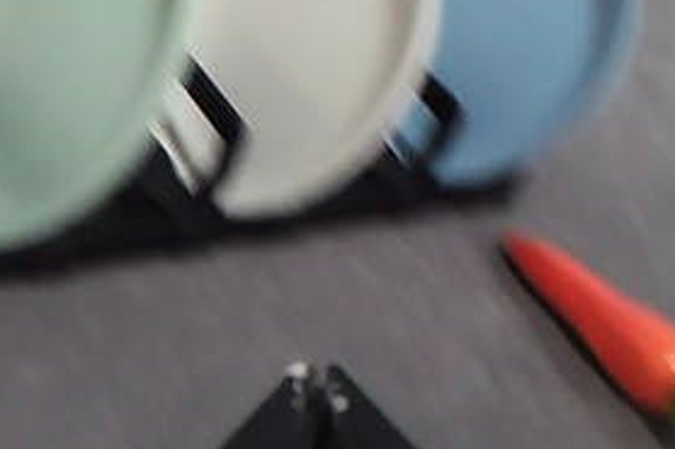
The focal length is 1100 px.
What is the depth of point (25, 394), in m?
0.457
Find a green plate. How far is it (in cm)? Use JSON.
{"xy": [52, 10], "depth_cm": 52.6}
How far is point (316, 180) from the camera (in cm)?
51.9
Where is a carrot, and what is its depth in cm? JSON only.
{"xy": [634, 343], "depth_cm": 54.8}
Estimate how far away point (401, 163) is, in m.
0.630
